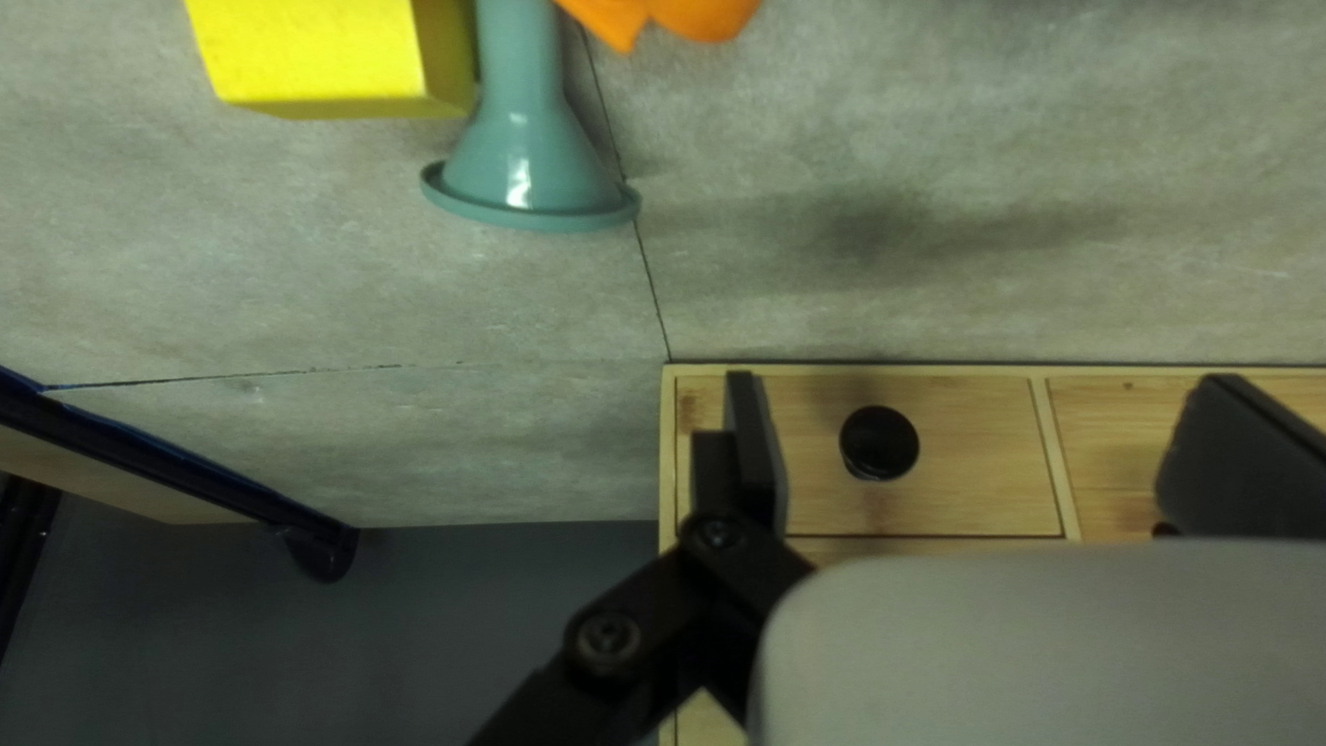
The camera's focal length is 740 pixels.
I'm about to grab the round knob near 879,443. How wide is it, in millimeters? 31
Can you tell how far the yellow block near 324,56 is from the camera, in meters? 0.130
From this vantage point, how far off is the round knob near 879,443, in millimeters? 287
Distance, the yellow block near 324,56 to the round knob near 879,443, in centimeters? 22.8
